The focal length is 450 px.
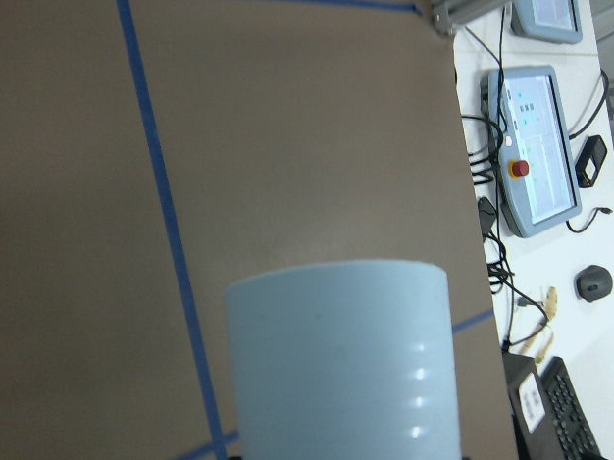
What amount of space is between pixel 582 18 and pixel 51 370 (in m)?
1.161

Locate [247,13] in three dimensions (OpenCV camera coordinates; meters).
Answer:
(-0.055, -0.202, 0.422)

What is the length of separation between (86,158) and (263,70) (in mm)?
180

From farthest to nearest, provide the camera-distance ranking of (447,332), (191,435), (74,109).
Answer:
1. (191,435)
2. (74,109)
3. (447,332)

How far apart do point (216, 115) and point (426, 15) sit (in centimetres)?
32.2

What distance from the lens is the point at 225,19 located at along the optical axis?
1.341 ft

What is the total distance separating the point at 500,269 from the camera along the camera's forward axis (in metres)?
0.740

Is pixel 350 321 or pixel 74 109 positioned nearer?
pixel 350 321

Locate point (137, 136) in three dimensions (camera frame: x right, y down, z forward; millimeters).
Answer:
(-135, -74, 361)

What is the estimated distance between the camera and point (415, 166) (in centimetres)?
53.6

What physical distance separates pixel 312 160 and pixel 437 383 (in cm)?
35.1

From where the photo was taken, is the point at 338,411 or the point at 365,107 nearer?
the point at 338,411

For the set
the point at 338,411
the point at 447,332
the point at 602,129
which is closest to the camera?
the point at 338,411

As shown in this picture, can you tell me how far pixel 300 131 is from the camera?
0.448m

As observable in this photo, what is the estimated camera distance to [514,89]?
2.608ft

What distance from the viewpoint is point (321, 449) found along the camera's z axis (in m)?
0.112

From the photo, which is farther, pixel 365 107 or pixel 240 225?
pixel 365 107

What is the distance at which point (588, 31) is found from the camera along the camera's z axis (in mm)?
1023

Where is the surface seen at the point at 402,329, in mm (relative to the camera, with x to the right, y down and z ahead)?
(25, 26, 117)

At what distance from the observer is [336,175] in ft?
1.542

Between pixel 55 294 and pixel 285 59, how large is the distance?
0.291 meters

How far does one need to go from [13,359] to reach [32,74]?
20.0 centimetres

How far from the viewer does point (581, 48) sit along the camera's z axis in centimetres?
99.4
